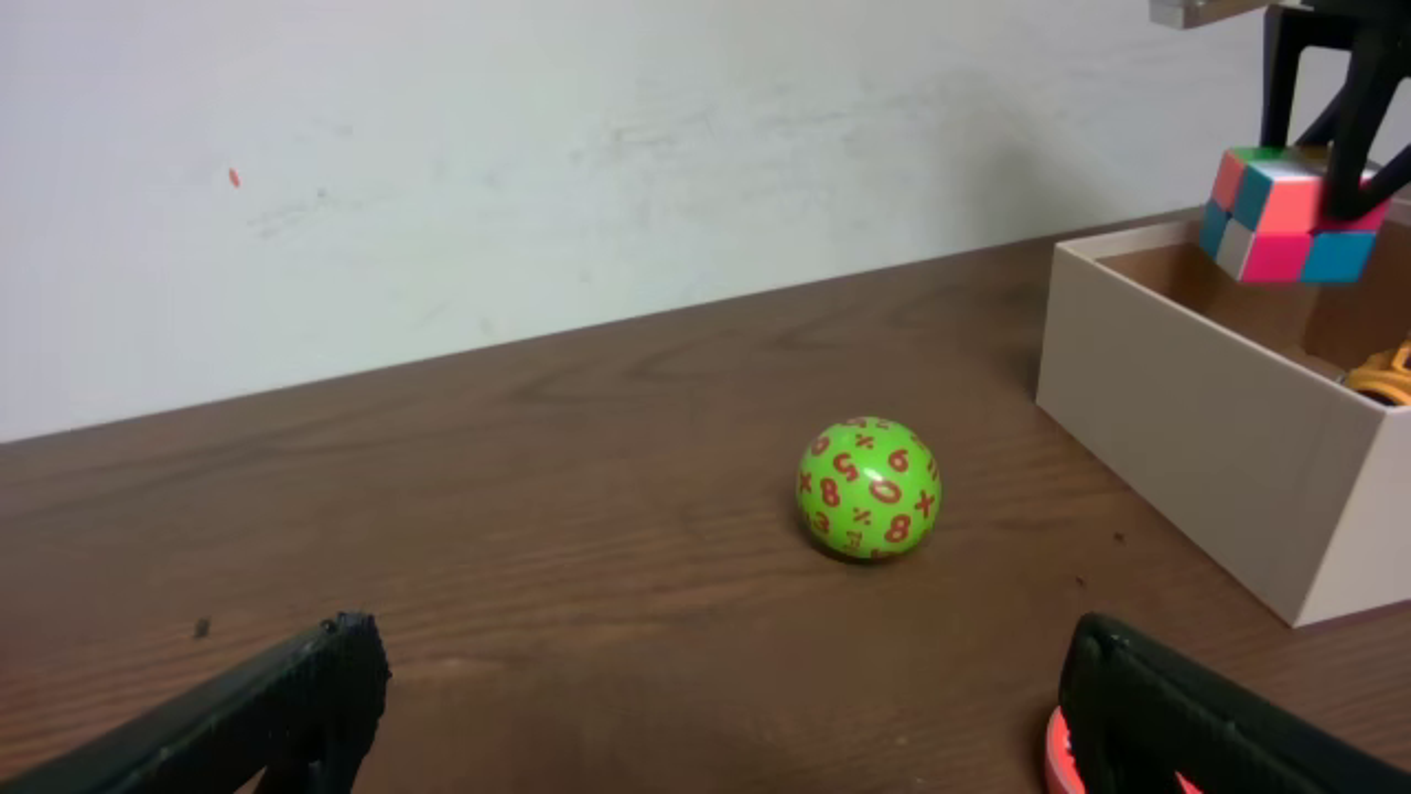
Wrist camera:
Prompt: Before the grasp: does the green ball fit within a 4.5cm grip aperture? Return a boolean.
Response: false

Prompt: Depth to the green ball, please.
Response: around 30.9cm

